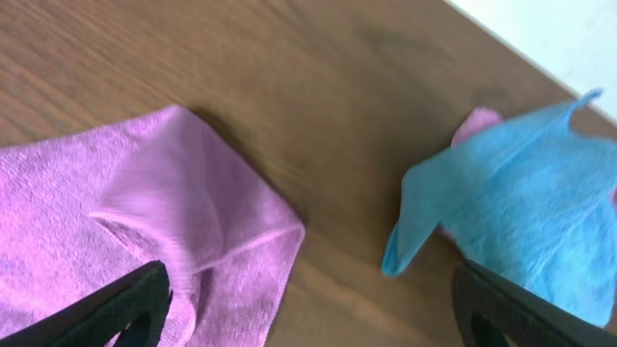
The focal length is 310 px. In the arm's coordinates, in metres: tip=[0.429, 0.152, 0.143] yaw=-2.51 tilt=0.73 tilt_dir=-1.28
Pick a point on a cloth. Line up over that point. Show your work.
Cloth: at (131, 193)
Spot straight below the gripper: (249, 266)
Gap right in the image ~ -0.077 m
Gap up in the image ~ 0.045 m
Image right, in the arm's axes = (cos(yaw), sin(yaw)) = (cos(-2.51), sin(-2.51)) = (-0.807, -0.590)
Image up, in the arm's axes = (-sin(yaw), cos(yaw)) = (0.590, -0.807)
Move = gap right * image right + gap up * image up = -0.077 * (-0.807, -0.590) + 0.045 * (0.590, -0.807) = (0.089, 0.009) m
Goal = tip + move = (0.429, 0.152) + (0.089, 0.009) = (0.518, 0.161) m
Distance to move = sqrt(0.089**2 + 0.009**2) = 0.089 m
Lined up already (within 0.02 m)? 0.089 >= 0.02, so no
